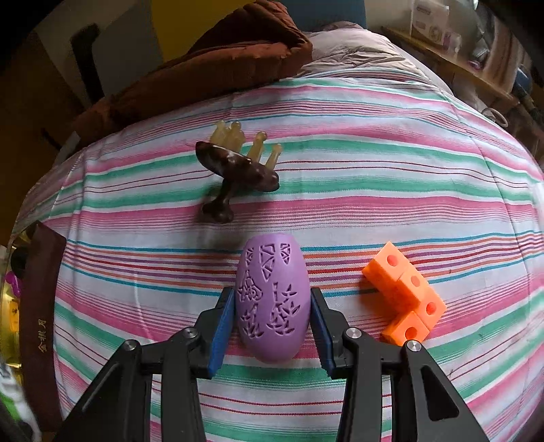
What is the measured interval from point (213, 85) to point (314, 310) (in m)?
0.28

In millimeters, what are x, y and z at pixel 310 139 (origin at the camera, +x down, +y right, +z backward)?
(-92, 37, -177)

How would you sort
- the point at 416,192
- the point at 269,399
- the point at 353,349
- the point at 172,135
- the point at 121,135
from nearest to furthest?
the point at 353,349, the point at 269,399, the point at 416,192, the point at 172,135, the point at 121,135

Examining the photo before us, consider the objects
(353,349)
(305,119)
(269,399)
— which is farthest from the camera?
(305,119)

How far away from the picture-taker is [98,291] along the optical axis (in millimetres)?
141

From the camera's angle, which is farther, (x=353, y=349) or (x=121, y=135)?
(x=121, y=135)

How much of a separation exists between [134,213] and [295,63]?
24.1 cm

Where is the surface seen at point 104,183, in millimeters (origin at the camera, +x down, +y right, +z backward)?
(-70, -214, -200)

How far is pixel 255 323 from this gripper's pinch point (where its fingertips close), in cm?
3.3

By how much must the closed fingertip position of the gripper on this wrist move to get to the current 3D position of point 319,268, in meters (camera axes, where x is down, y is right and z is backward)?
(-0.016, 0.030, -0.003)

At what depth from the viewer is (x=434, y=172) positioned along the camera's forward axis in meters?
0.15

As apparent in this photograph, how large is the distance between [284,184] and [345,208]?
0.05 m

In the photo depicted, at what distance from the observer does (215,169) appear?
120 mm

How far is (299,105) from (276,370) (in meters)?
0.25

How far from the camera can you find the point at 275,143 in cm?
18.1

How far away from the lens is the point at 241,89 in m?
0.23

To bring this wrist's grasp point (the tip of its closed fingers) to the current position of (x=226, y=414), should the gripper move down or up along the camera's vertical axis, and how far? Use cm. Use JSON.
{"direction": "down", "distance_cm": 7.7}

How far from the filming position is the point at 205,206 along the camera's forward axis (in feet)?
0.46

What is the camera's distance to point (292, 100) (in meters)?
0.21

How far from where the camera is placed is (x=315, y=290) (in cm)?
11.3

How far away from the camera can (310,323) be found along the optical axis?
0.347 feet

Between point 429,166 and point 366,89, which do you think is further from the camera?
point 366,89

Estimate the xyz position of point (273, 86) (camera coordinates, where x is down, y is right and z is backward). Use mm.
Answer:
(-202, 4, -226)

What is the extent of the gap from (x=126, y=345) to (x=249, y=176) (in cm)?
10.8

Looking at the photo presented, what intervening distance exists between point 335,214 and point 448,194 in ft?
0.39

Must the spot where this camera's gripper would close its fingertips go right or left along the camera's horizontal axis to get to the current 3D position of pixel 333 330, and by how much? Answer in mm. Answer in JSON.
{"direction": "right", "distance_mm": 25}

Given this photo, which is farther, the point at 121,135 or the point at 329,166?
the point at 121,135
